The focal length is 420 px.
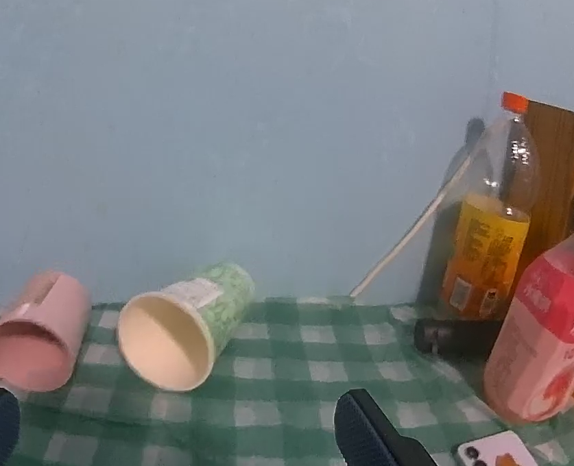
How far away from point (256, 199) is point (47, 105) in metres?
0.225

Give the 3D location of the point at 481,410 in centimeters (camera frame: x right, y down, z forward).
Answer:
(19.3, 15.5, 34.4)

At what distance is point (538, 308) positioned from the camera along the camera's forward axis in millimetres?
308

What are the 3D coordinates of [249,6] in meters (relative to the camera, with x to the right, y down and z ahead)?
(-0.023, -0.213, 0.357)

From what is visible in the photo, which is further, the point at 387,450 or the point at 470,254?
the point at 470,254

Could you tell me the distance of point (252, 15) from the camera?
361 millimetres

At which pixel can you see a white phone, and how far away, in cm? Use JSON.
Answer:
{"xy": [501, 465], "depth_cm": 27.8}

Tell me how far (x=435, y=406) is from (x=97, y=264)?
1.194 feet

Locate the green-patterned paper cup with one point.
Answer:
(179, 327)

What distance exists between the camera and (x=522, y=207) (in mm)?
432

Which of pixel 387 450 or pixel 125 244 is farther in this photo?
pixel 125 244

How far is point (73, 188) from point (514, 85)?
525 mm

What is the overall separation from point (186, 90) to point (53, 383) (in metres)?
0.289

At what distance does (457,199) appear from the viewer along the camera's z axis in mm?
484

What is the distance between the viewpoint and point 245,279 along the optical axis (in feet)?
1.452

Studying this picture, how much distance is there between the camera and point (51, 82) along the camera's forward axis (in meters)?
0.332

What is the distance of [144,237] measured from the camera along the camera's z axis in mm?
412

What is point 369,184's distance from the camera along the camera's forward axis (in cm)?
45.4

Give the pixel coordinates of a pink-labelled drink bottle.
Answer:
(553,330)
